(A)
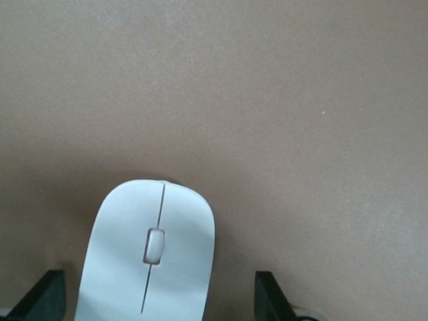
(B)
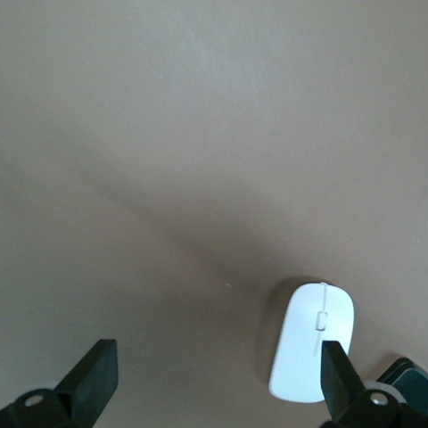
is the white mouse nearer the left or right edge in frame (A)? left
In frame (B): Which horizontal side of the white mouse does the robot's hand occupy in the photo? left
